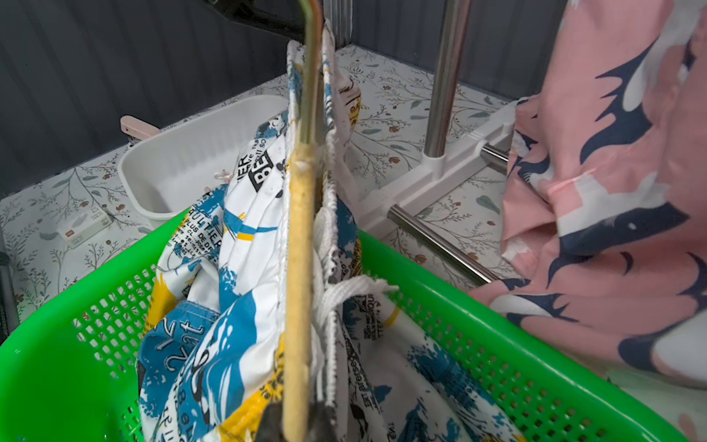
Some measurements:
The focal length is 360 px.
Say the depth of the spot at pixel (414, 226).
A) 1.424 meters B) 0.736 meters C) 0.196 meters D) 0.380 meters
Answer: D
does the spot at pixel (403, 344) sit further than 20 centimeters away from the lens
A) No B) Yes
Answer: B
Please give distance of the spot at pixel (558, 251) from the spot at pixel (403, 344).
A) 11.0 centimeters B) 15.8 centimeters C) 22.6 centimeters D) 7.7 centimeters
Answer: B
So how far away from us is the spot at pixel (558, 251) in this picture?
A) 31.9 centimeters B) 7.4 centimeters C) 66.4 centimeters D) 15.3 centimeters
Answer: A
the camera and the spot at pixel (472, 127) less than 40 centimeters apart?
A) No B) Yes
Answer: A
